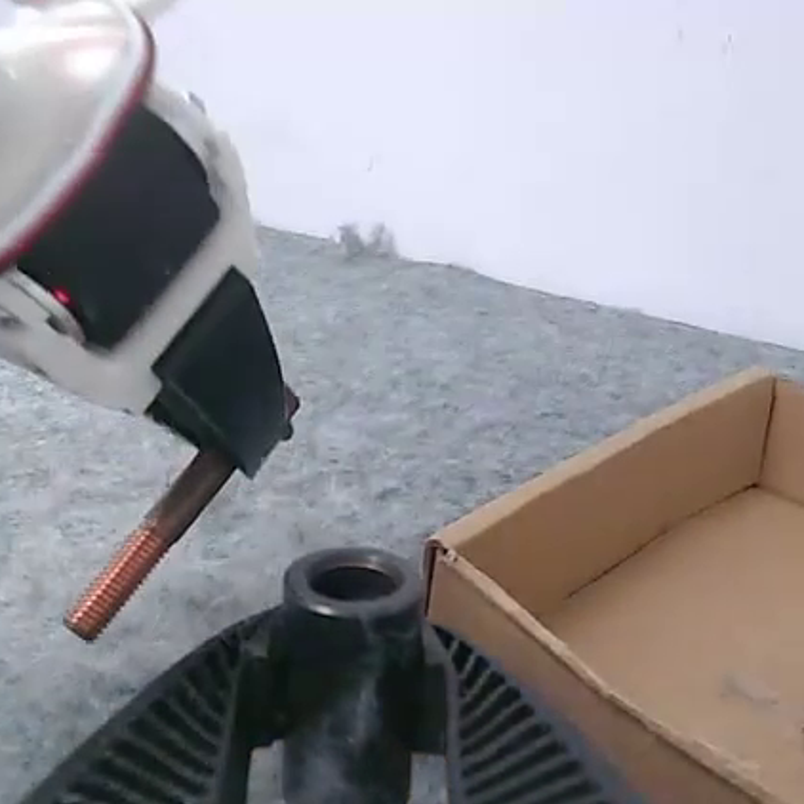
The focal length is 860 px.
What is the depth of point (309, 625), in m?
0.108
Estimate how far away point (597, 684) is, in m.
0.158
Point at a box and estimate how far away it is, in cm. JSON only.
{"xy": [694, 582], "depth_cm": 24.3}
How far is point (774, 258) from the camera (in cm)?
38.8
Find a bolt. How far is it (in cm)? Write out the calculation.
Pixel: (212, 471)
Edges: (74, 633), (221, 456)
Apparent size = sqrt((221 - 74)^2 + (633 - 456)^2) = 230 px
Actual size: about 4.8 cm
Depth = focal length * actual size / apparent size = 860 * 4.8 / 230 = 17.9 cm
